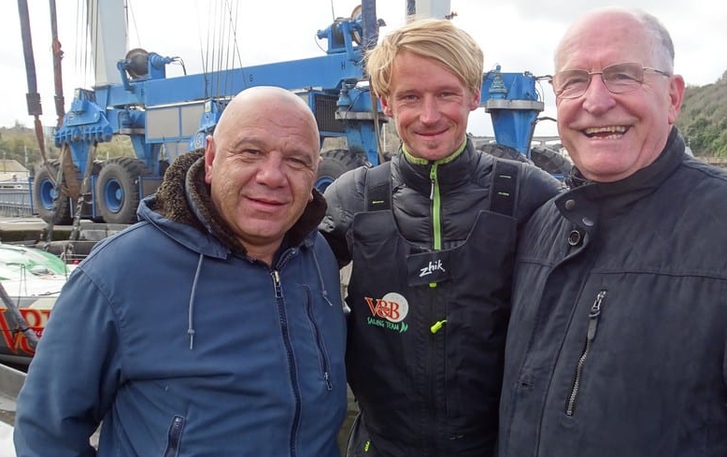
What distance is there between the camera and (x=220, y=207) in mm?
1703

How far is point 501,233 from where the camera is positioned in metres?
1.87

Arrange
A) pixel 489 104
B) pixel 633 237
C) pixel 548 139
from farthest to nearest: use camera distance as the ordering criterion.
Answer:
pixel 548 139 > pixel 489 104 > pixel 633 237

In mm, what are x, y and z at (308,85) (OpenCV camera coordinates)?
(-942, -2511, 10948)

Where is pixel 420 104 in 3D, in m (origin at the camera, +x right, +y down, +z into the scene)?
(0.18, -0.39, 1.93)

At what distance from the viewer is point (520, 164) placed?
206 cm

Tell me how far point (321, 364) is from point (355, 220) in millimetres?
541

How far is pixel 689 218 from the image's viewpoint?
1.32m

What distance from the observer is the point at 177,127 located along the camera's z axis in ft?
43.4

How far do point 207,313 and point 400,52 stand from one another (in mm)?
956

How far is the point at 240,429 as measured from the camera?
1544mm

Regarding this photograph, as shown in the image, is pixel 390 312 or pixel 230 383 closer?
pixel 230 383

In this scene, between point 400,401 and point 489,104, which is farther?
point 489,104

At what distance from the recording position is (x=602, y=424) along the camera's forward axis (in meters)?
1.32

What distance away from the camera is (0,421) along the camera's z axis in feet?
14.8

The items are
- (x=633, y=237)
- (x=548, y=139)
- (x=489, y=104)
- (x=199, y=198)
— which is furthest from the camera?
(x=548, y=139)

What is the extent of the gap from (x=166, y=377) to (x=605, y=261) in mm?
1099

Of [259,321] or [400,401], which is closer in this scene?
[259,321]

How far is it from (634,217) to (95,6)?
18420mm

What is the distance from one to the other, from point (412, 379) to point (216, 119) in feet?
32.9

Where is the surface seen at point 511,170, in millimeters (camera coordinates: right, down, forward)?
(491, -192, 2001)

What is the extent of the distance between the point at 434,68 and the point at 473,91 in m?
0.18

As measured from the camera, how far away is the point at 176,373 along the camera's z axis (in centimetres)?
153
